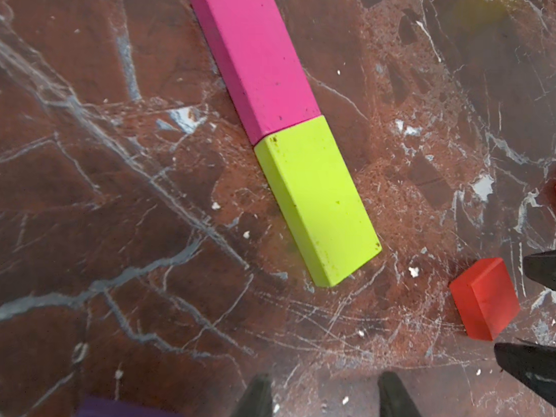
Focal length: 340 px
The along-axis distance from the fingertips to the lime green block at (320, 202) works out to 0.06 meters.
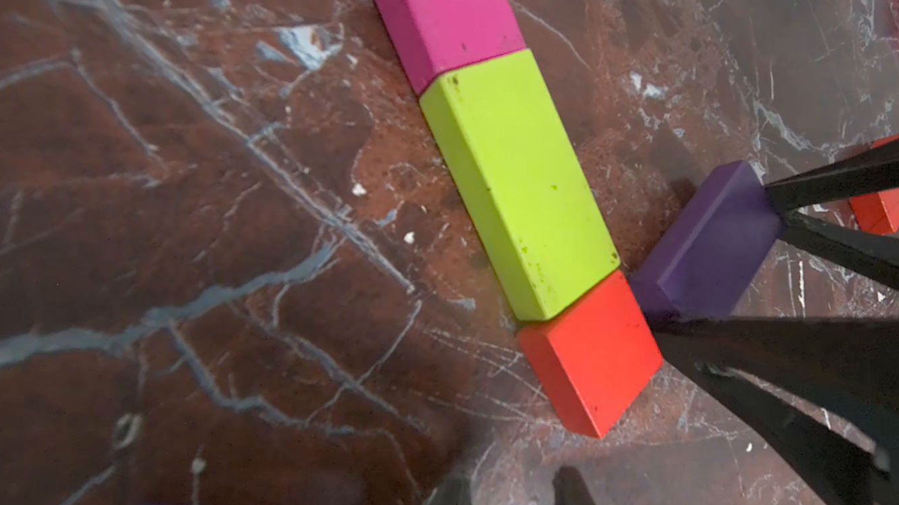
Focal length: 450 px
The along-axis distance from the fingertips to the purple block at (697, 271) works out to 0.06 meters.
